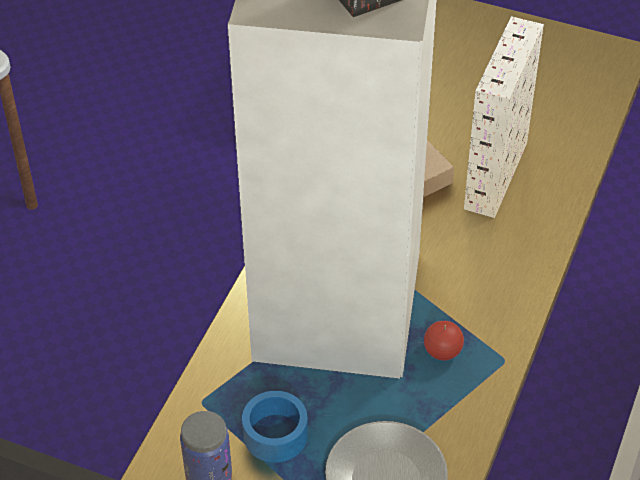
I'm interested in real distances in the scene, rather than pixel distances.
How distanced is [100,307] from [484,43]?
1.102 meters

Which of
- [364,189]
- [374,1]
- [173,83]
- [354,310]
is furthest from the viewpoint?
[173,83]

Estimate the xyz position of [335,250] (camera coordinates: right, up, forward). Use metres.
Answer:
(0.022, -0.015, 2.097)

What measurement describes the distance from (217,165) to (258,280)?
58.54 inches

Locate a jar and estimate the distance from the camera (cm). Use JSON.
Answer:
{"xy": [205, 447], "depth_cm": 207.5}

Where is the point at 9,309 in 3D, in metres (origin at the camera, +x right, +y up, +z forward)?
(-0.710, -0.159, 3.332)

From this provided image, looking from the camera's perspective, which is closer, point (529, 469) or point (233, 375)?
point (233, 375)

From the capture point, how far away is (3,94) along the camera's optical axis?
3252 mm

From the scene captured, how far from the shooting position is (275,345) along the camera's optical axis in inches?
90.12

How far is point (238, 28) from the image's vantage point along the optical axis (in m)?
1.809

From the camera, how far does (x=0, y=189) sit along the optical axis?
141.02 inches

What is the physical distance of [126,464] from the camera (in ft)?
10.024

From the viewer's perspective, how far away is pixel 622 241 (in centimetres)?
345.6

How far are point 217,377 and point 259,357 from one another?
74 mm

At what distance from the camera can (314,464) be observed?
2.201 m

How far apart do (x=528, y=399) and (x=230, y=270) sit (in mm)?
757

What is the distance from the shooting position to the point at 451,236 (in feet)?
8.212
